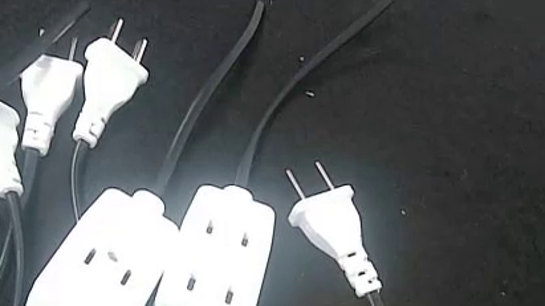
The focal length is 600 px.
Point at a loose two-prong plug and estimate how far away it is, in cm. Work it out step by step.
Location: (330, 227)
Edges: (308, 239), (361, 223)
Size in pixels = √((361 − 308)² + (239 − 223)²) = 55 px
Actual size ≈ 1.9 cm
Depth = focal length × actual size ÷ size in pixels = 600 × 1.9 ÷ 55 = 20.7 cm
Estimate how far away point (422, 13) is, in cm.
29.8
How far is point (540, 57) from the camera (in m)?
0.295
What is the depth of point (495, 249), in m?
0.232
